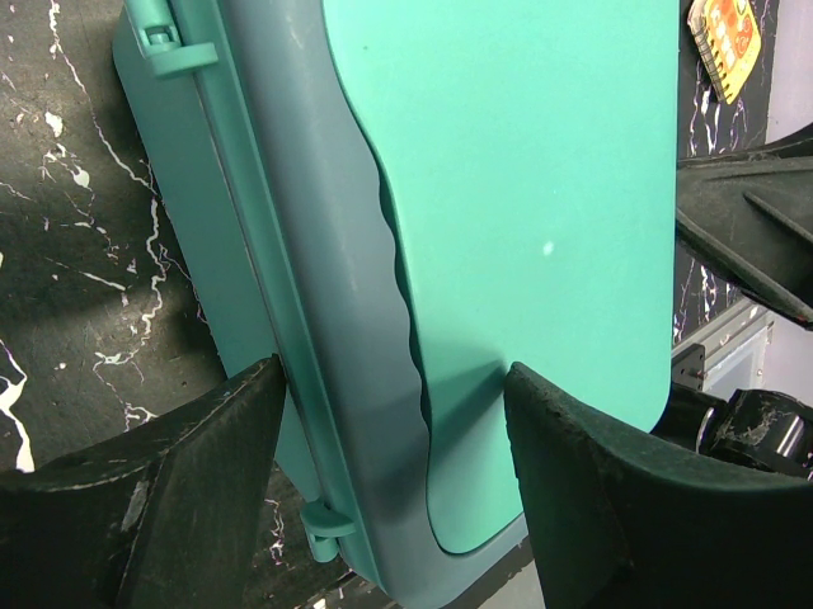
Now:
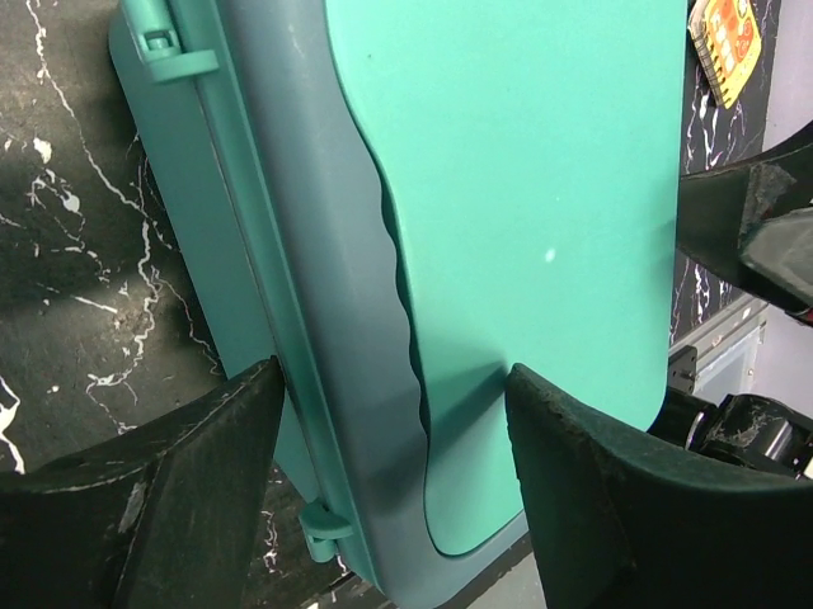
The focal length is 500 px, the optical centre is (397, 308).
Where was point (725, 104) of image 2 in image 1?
[727, 100]
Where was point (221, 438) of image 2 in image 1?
on the gripper
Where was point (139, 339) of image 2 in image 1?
[146, 318]
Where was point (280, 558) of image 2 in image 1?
[286, 550]
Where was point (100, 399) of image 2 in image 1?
[107, 378]
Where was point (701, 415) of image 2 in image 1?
[711, 411]
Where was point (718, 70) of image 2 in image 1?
[719, 65]
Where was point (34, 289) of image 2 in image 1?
[44, 264]
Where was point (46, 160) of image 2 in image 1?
[57, 134]
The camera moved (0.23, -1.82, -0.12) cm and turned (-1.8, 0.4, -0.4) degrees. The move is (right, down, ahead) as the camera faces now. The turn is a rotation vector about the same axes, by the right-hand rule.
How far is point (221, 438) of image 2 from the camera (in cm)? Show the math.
In image 1: it moves with the camera, so can't triangulate
Depth ≈ 9.7 cm
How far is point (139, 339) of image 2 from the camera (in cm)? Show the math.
In image 1: (146, 318)
Lens distortion: small
With the camera's turn undone = (146, 318) rotated by (1.8, -0.4, 0.4) degrees = (142, 301)
Disparity in y = 301 − 339 = -38 px
Pixels from centre = 301 − 308 = -7 px
Depth = (focal length × move down − pixels from centre × move ahead) / disparity = (500 × (-1.82) − (-7) × (-0.12)) / (-38) = (-910 − 0.84) / (-38) = -910.84 / (-38) = 24.0 cm
